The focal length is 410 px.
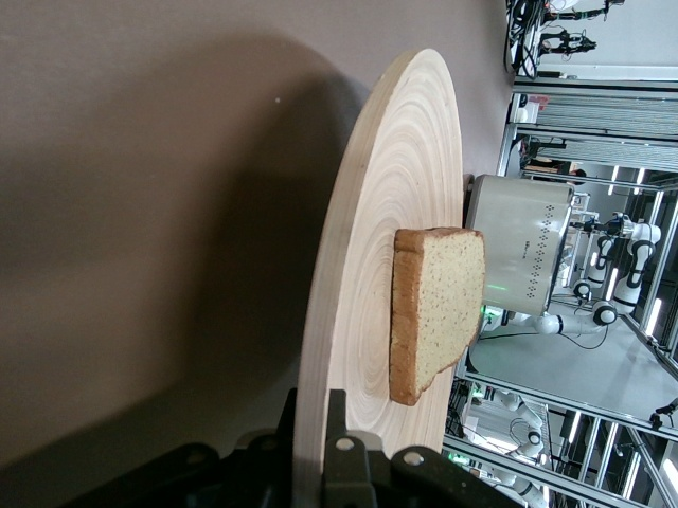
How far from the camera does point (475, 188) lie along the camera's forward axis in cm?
75.5

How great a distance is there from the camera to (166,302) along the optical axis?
138 millimetres

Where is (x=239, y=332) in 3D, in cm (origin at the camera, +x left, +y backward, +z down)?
(4.5, -17.8, 3.2)

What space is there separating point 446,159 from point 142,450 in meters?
0.237

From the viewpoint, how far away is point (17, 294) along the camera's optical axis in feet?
0.317

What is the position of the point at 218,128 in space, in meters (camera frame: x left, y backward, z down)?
(0.044, -0.146, -0.046)

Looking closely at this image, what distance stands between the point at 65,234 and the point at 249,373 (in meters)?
0.110

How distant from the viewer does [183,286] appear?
0.469 ft

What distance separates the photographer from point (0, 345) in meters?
0.096

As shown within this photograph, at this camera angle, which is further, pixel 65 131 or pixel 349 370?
pixel 349 370

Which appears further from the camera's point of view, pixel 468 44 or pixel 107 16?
pixel 468 44

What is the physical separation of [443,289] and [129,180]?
186 millimetres

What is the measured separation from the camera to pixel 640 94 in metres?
1.059

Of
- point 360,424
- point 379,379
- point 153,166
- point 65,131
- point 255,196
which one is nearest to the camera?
point 65,131

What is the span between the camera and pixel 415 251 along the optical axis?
22.4 cm

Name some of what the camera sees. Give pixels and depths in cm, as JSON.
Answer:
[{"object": "bread", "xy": [434, 307], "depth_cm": 24.7}, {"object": "plate", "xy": [381, 243], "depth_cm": 21.0}]

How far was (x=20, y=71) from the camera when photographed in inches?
3.49

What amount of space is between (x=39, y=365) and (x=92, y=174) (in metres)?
0.051
